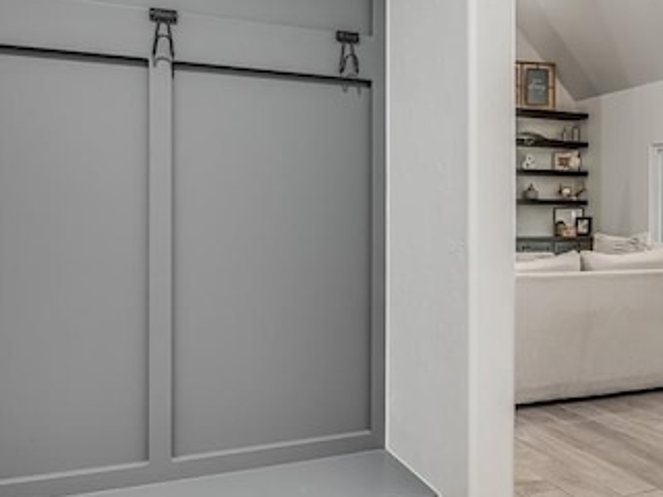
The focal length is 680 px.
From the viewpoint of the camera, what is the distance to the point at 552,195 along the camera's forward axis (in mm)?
8265

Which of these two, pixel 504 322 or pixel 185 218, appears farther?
pixel 185 218

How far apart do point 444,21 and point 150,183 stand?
0.89 metres

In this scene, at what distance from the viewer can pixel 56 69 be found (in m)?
1.81

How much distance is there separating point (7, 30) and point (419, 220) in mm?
1156

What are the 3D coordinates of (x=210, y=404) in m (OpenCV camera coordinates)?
(-0.34, 0.44, 1.97)

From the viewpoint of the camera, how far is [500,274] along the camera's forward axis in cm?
160

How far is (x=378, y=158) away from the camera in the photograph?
2052mm

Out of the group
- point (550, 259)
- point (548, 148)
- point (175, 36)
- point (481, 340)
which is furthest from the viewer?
point (548, 148)

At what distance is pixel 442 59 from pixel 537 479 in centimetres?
207

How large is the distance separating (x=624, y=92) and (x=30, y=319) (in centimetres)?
742

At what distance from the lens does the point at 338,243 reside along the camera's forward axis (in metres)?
2.07

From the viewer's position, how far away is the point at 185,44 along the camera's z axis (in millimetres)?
1880

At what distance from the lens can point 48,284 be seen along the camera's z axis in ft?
6.02

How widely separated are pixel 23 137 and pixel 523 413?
312cm

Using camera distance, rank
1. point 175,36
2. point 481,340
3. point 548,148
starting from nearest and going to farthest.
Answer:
1. point 481,340
2. point 175,36
3. point 548,148

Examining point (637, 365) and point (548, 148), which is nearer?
point (637, 365)

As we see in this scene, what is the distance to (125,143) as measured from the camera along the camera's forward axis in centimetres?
187

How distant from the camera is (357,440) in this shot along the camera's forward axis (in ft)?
6.81

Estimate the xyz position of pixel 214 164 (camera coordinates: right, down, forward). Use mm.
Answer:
(-326, -240, 1945)

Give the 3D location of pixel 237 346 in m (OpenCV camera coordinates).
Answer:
(-0.27, 0.28, 1.99)

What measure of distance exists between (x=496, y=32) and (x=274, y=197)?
2.60ft
